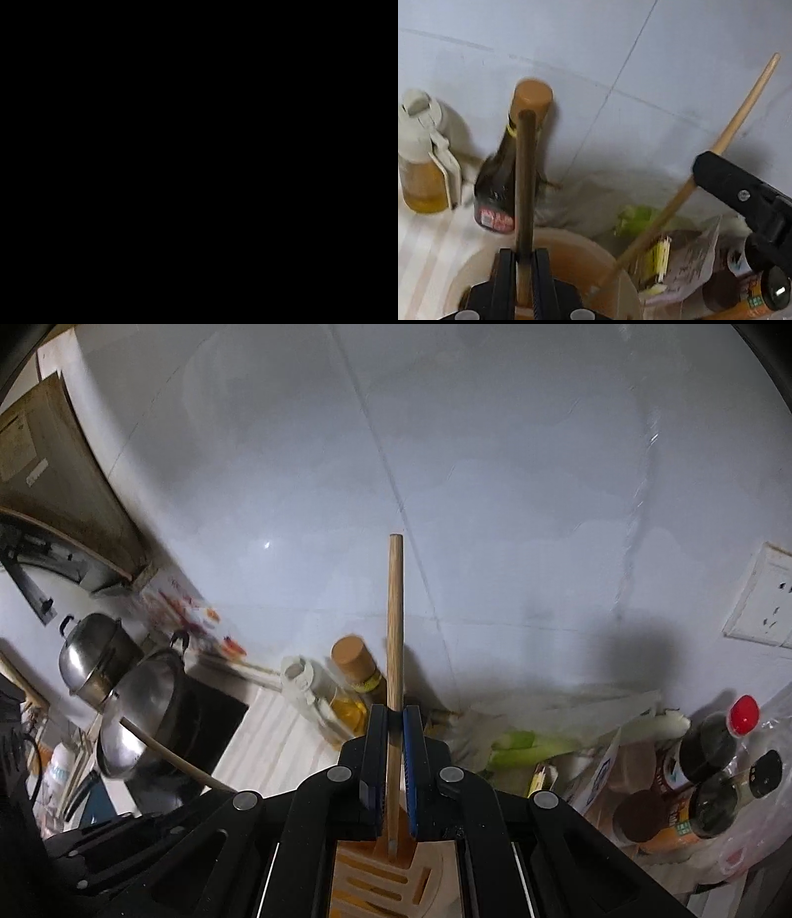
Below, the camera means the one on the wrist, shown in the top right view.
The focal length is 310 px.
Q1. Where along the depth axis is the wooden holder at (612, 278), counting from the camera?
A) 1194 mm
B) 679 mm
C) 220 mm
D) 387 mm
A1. C

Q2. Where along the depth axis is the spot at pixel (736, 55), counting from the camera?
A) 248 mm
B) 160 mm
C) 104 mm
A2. A

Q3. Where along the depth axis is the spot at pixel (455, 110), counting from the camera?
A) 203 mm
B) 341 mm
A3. B

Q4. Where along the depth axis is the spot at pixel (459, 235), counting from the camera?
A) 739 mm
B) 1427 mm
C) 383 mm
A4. C

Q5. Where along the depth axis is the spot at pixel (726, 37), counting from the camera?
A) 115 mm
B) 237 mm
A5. B

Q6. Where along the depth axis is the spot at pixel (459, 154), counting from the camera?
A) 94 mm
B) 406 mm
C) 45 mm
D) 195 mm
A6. B

